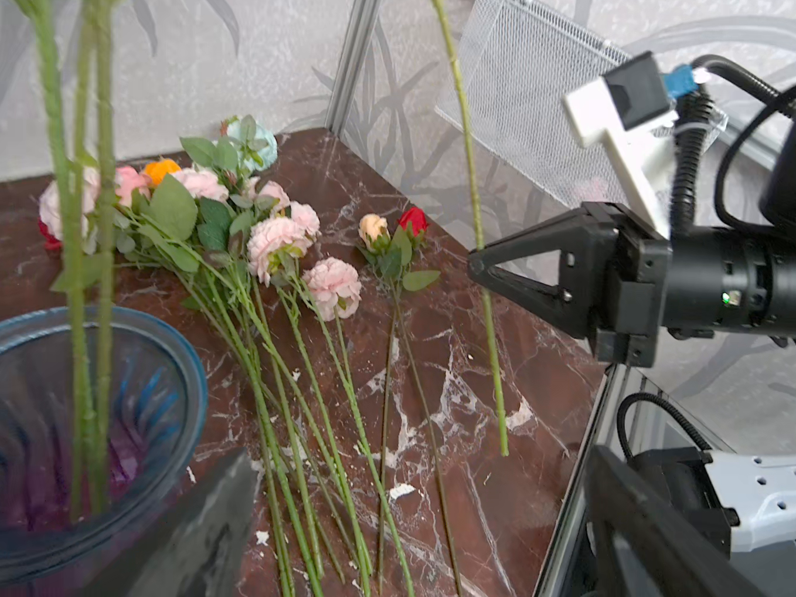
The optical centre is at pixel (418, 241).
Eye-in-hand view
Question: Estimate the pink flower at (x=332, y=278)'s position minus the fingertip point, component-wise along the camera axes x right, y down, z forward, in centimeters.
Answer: [-10.6, -1.1, 39.8]

